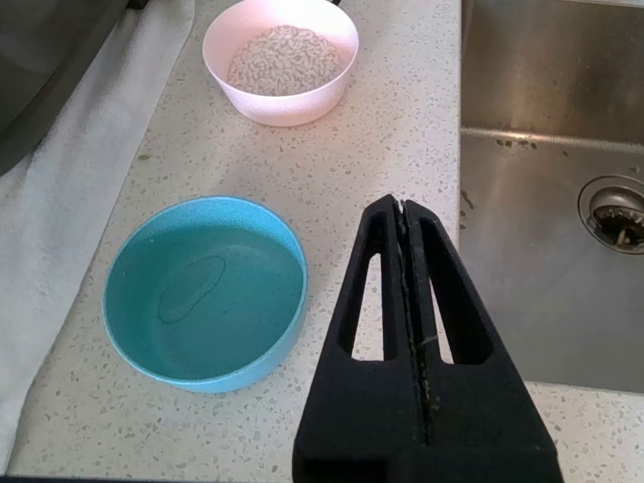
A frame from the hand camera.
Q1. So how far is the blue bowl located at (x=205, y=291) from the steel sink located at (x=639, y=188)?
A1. roughly 46.1 cm

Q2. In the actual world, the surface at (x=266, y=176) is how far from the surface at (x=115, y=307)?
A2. roughly 15.5 cm

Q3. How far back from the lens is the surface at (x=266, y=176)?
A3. roughly 38.9 cm

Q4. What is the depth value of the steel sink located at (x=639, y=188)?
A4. roughly 50.1 cm

